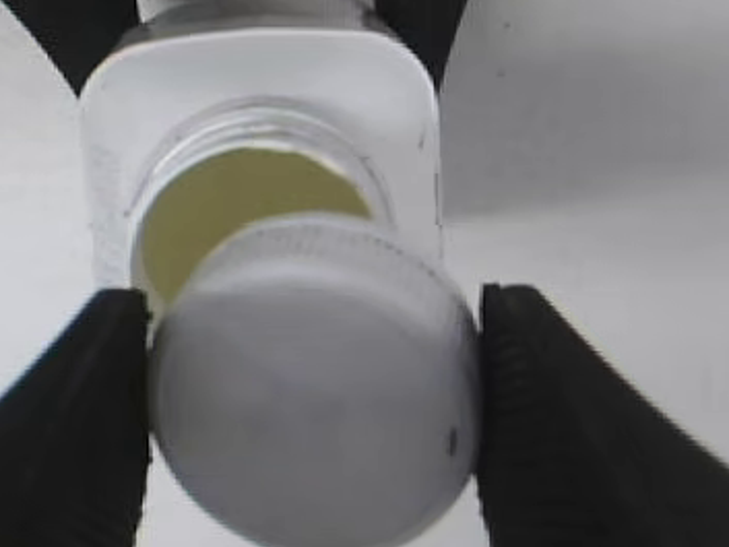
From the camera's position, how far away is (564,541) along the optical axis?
0.091 metres

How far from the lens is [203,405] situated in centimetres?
11.2

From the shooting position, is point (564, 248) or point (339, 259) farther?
point (564, 248)

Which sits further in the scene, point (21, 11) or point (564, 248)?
point (564, 248)

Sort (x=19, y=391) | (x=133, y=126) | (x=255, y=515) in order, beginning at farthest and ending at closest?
(x=133, y=126), (x=255, y=515), (x=19, y=391)

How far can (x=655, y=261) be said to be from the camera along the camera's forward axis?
0.253m

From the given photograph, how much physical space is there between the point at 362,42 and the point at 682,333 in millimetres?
142

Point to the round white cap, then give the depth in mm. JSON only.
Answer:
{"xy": [312, 409], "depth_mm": 111}

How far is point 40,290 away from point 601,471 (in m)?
0.198

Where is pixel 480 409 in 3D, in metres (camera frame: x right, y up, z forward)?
(0.013, -0.015, 0.113)

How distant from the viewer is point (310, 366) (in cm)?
10.9

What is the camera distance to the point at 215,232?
133 mm

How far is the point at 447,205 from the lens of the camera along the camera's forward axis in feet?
0.820

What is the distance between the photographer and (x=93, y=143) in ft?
0.502

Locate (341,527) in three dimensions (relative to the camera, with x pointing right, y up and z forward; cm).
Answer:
(-0.3, -2.8, 11.6)

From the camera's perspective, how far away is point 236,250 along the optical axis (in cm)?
11.3

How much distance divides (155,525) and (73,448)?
7.57 inches

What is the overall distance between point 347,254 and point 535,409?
1.02 inches
